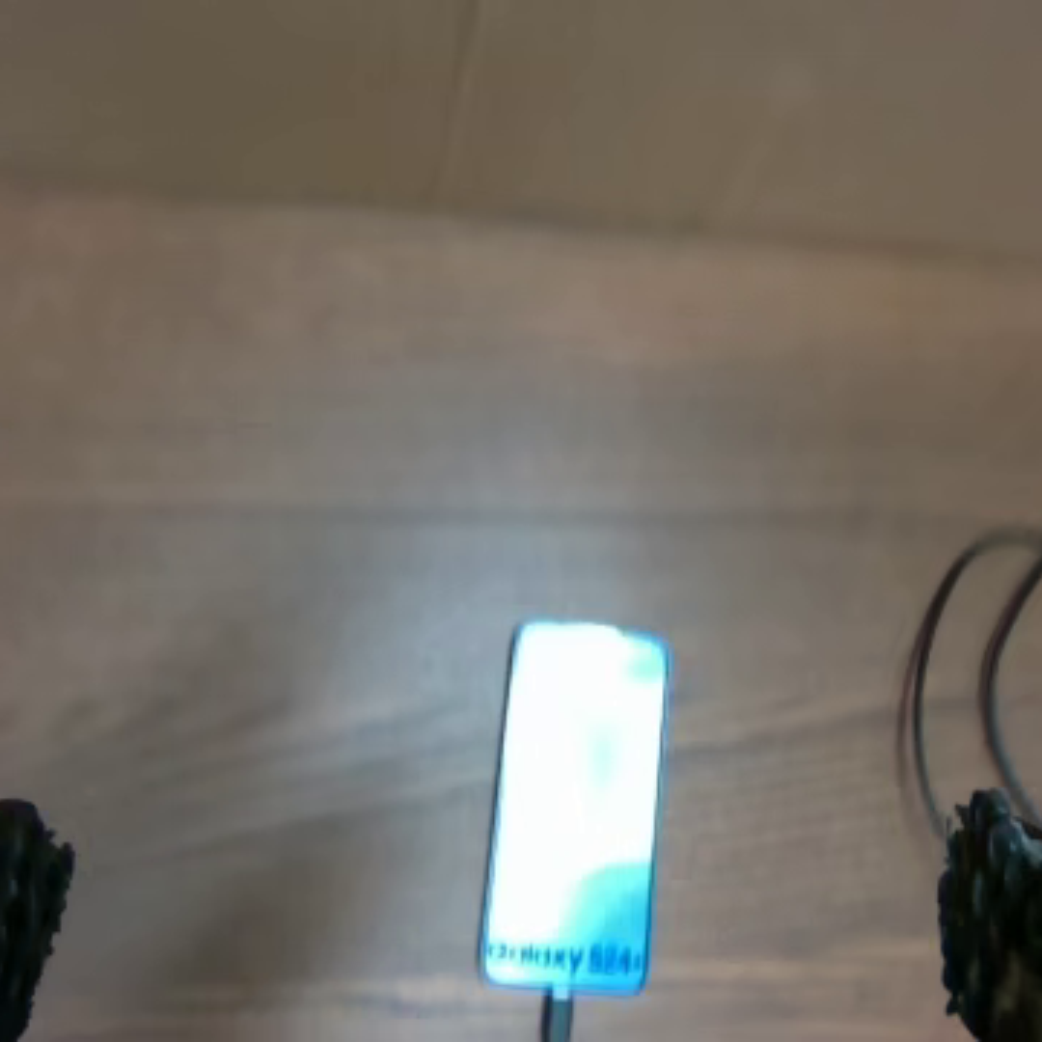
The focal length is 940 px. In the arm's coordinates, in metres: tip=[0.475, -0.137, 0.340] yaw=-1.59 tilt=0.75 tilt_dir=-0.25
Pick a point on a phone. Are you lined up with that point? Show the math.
Phone: pixel (565, 916)
Spot straight below the gripper: (347, 794)
Gap right in the image ~ 0.098 m
Gap up in the image ~ -0.051 m
Image right, in the arm's axes = (cos(yaw), sin(yaw)) = (cos(-1.59), sin(-1.59)) = (-0.019, -1.000)
Image up, in the arm's axes = (-sin(yaw), cos(yaw)) = (1.000, -0.019)
Move = gap right * image right + gap up * image up = 0.098 * (-0.019, -1.000) + (-0.051) * (1.000, -0.019) = (-0.053, -0.097) m
Goal = tip + move = (0.475, -0.137) + (-0.053, -0.097) = (0.422, -0.234) m
Distance to move = sqrt((-0.053)**2 + (-0.097)**2) = 0.111 m
Lined up (within 0.02 m)? 0.111 >= 0.02, so no
